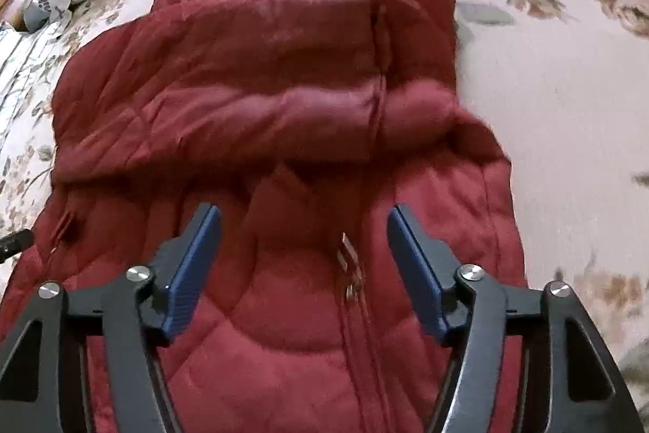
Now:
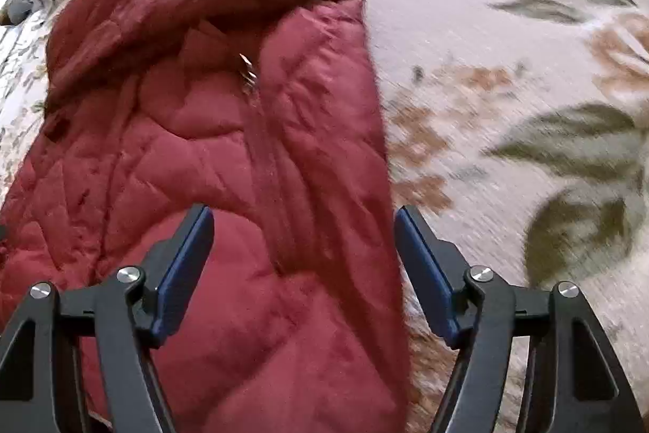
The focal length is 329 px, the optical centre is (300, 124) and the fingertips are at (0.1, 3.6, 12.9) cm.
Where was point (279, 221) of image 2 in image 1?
out of view
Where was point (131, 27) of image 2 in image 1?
[165, 145]
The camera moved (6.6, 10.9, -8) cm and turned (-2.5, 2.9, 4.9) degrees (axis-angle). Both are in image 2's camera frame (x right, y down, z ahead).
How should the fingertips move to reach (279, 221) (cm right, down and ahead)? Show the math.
In image 1: out of view, so can't triangulate
Depth ≈ 17.1 cm
Right of the camera ≈ -1.2 cm
Down from the camera ≈ 5.2 cm
From the fingertips = (right, down, depth) − fingertips = (-1.2, 5.2, 17.1) − (0.1, 3.6, 12.9) = (-1.3, 1.6, 4.2) cm
Between the fingers? no
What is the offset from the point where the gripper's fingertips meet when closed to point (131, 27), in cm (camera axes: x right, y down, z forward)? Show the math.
In image 1: (165, 145)
Lens distortion: too large to triangulate
Depth ≈ 28.5 cm
Right of the camera ≈ -16.9 cm
Down from the camera ≈ -9.6 cm
From the fingertips = (right, down, depth) − fingertips = (-16.9, -9.6, 28.5) − (0.1, 3.6, 12.9) = (-17.0, -13.2, 15.6) cm
Between the fingers? no
